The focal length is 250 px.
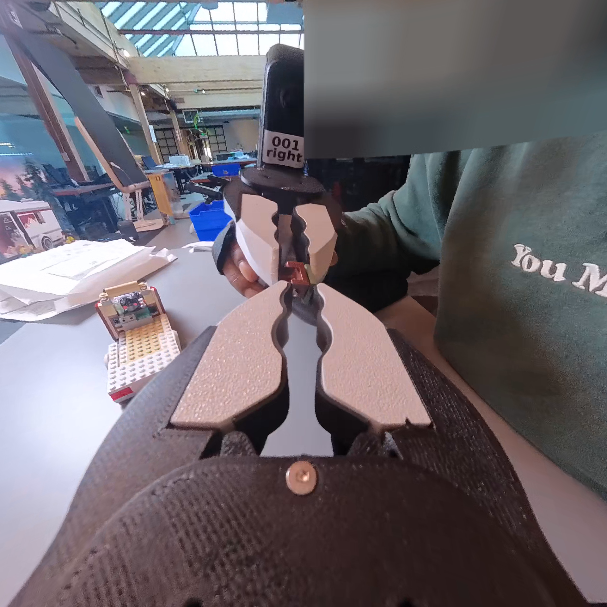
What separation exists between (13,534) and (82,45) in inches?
296.19

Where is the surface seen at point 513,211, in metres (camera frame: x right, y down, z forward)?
(0.158, -0.069, 0.191)

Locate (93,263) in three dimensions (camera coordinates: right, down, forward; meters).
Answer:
(-0.365, -0.069, 0.442)

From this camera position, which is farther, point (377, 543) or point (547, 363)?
point (547, 363)

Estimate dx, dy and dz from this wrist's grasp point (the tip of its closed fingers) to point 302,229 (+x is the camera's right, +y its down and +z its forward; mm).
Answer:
(0, -46, 43)

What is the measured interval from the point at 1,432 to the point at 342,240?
397 millimetres

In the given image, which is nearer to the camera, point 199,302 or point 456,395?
point 456,395

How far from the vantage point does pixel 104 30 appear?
4653mm

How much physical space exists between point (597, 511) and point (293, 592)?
8.81 inches

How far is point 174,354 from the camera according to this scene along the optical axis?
0.864ft

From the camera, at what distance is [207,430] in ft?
0.204

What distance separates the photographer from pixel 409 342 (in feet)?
0.948

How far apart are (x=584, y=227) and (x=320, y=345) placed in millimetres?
174

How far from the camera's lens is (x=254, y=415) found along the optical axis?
0.066 metres

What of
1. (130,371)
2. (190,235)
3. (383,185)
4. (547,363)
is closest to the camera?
(547,363)

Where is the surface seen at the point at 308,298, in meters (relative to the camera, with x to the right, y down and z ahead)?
(0.003, -0.003, 0.150)

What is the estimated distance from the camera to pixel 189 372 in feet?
0.250

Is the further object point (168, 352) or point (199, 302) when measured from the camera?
point (199, 302)

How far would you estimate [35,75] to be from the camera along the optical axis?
3.658m

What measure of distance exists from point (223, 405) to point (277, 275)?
89 mm

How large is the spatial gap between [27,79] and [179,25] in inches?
110.11

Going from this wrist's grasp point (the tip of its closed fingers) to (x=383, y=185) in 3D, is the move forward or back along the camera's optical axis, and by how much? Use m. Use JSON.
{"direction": "forward", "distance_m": 1.643}

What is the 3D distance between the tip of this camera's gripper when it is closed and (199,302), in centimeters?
30.3

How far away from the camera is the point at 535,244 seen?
0.174 metres

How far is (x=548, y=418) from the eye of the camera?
166mm

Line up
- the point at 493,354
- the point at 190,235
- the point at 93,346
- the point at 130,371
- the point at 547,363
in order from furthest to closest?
the point at 190,235 > the point at 93,346 > the point at 130,371 > the point at 493,354 > the point at 547,363

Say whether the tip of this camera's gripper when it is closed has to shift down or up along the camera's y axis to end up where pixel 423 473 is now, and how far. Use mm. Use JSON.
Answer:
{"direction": "down", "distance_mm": 43}
